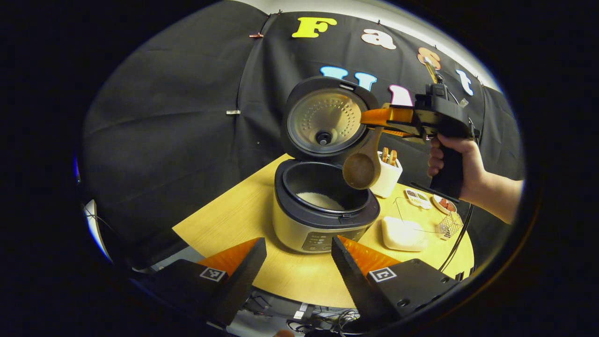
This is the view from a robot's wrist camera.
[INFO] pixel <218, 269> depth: 7.1 centimetres
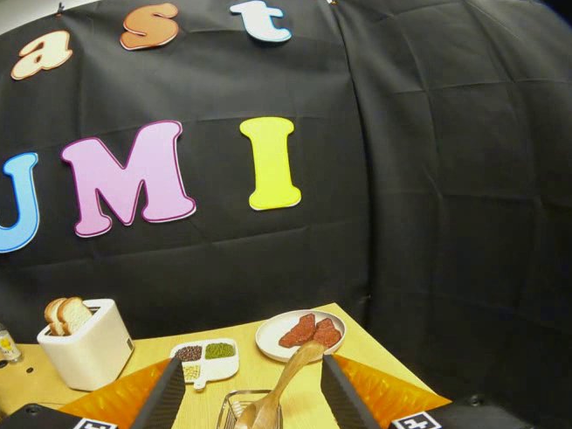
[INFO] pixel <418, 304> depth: 86.4 centimetres
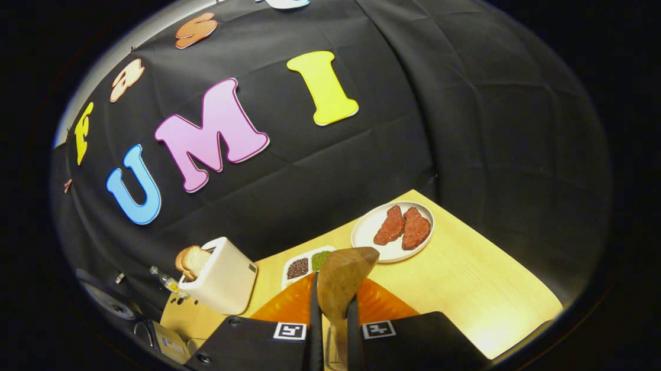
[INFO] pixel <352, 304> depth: 8.5 centimetres
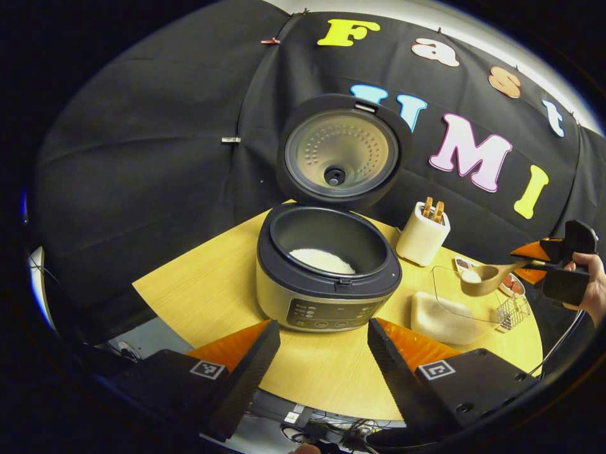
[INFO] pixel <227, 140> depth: 80.9 centimetres
